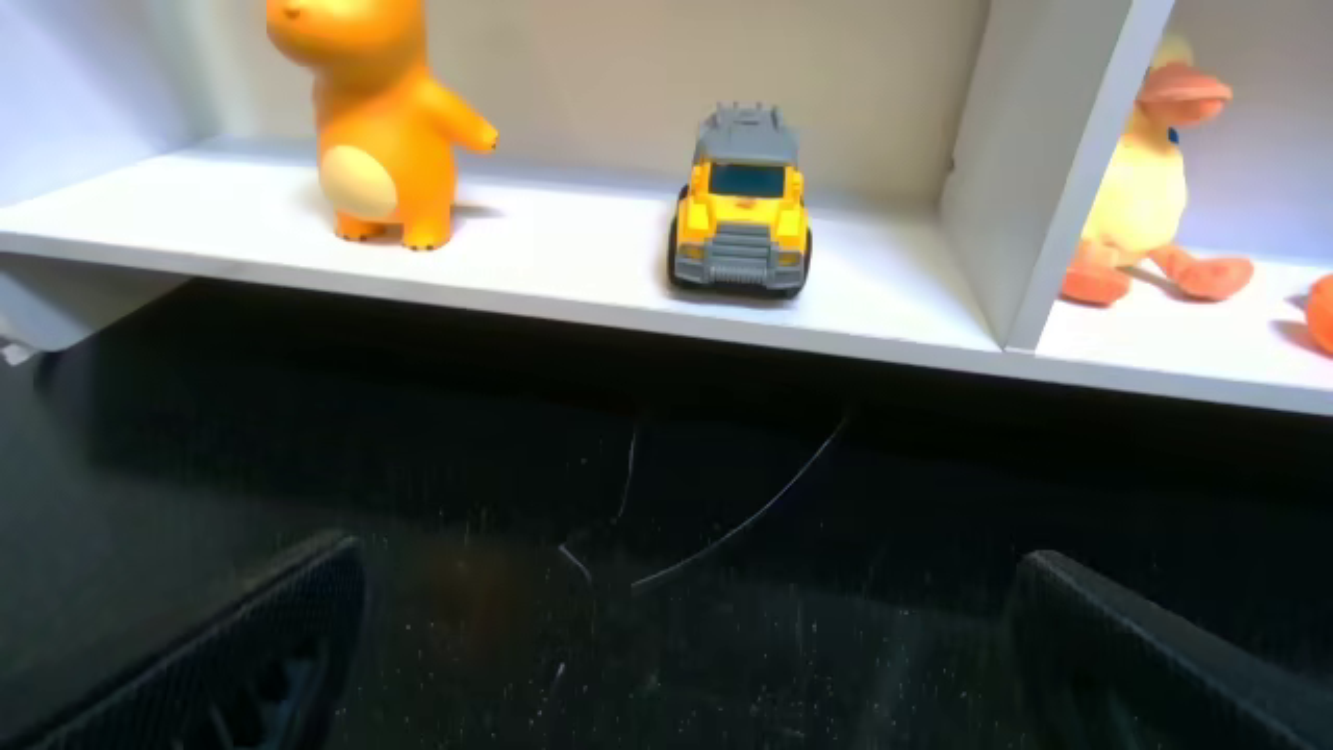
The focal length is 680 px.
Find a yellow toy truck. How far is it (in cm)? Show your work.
Position in the image: (738, 246)
Opposite edges: (682, 192), (802, 204)
Size in the image = √((802 − 682)² + (204 − 192)²) = 121 px
True size ≈ 5.3 cm
Depth = focal length × true size ÷ size in the image = 680 × 5.3 ÷ 121 = 29.8 cm
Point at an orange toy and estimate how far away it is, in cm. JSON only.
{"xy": [390, 117], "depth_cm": 30.9}
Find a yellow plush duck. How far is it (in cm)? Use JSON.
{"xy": [1132, 228], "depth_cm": 31.9}
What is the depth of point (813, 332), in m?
0.295
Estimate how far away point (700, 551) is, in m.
0.302
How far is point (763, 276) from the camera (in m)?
0.290
